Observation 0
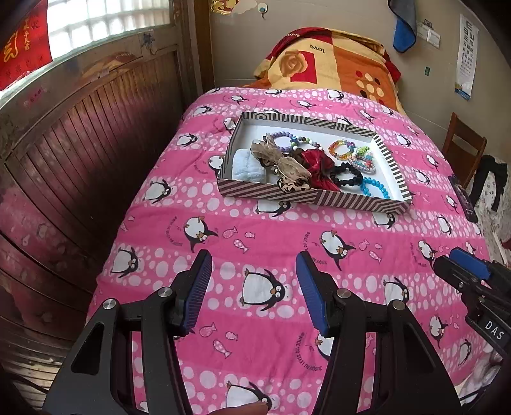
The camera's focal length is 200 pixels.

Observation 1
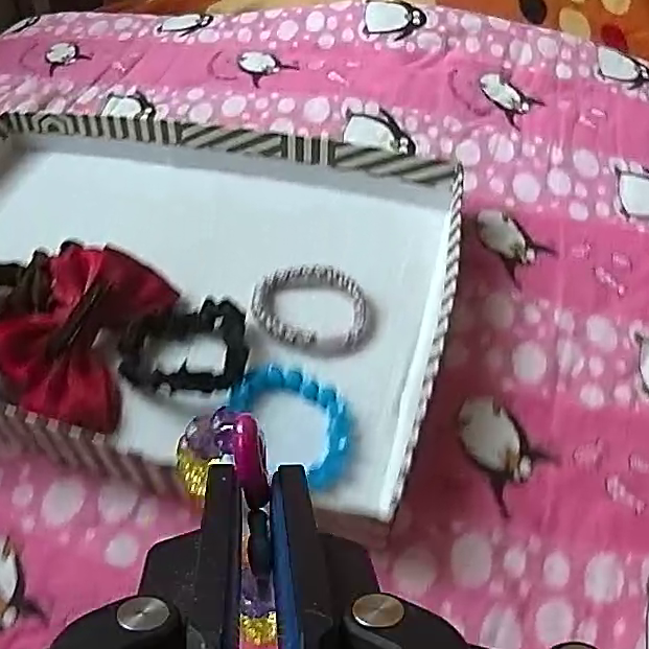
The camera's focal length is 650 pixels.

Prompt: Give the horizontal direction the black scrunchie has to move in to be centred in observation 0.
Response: left

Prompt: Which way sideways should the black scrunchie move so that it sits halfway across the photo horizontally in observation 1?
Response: right

